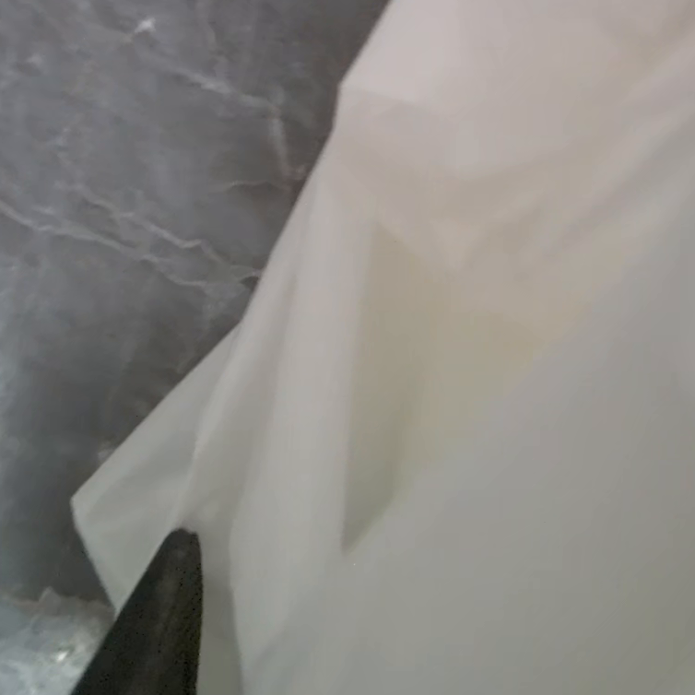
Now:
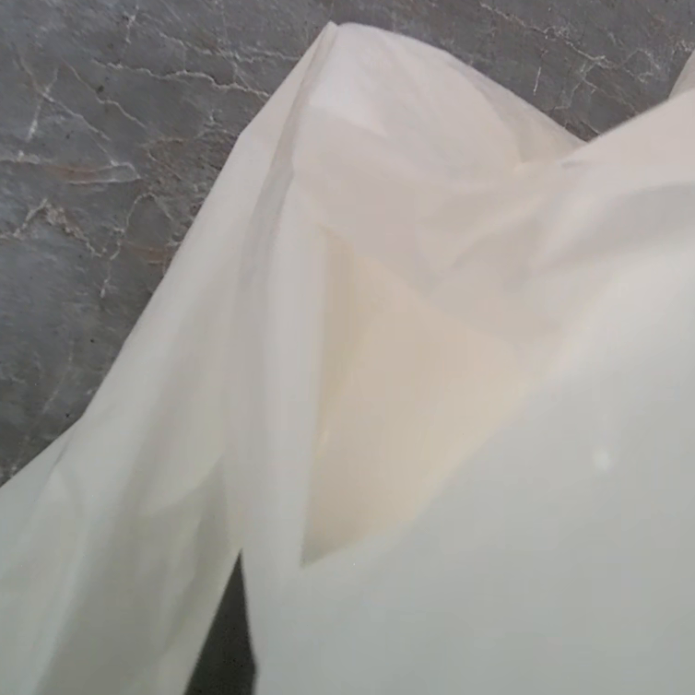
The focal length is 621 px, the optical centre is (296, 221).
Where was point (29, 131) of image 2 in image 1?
out of view
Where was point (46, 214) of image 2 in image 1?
out of view
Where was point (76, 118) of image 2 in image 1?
out of view
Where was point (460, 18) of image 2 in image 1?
out of view
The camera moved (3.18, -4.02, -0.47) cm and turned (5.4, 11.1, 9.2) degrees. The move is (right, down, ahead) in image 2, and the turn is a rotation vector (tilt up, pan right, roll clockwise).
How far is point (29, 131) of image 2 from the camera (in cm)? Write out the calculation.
In image 1: out of view, so can't triangulate
Depth ≈ 12.5 cm
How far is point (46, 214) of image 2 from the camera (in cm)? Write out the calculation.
In image 1: out of view, so can't triangulate
Depth ≈ 12.5 cm
